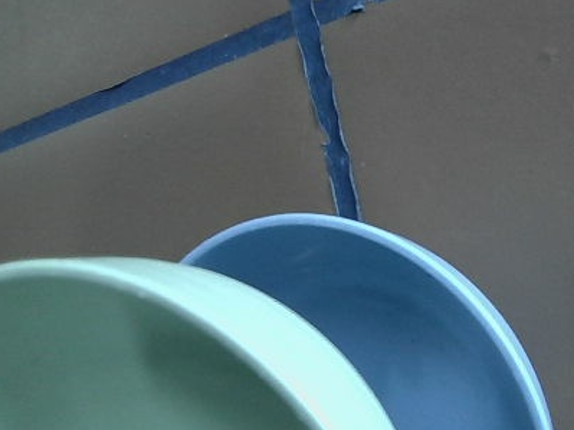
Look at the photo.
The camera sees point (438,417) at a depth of 21.0 cm.
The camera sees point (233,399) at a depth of 17.0 cm.
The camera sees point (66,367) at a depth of 17.9 cm.
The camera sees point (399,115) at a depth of 22.5 cm.
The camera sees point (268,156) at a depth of 25.3 cm.
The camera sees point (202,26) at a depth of 26.6 cm.
